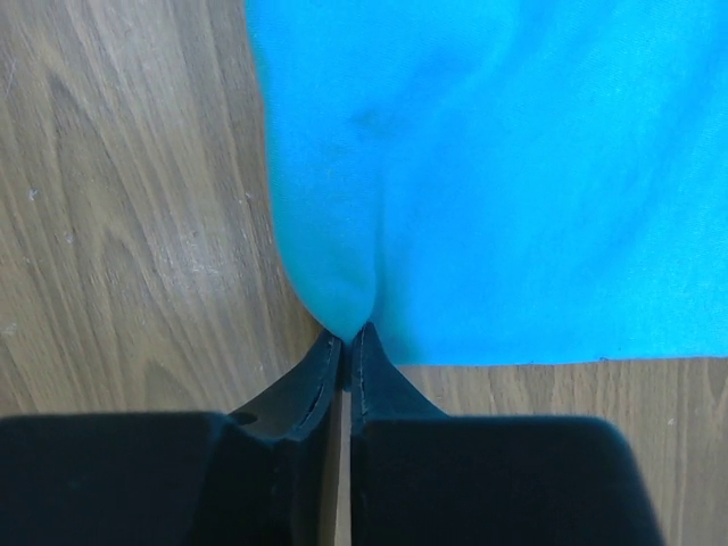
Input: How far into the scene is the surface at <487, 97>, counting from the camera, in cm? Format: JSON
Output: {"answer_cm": 12.9}
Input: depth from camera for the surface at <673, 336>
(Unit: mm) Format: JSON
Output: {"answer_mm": 160}
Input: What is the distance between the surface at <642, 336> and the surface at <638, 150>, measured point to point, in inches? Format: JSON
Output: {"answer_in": 2.6}
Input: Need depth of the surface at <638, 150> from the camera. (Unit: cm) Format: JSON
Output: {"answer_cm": 13.8}
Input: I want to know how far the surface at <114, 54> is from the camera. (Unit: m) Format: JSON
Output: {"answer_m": 0.124}
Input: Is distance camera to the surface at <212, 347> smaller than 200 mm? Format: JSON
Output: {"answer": true}
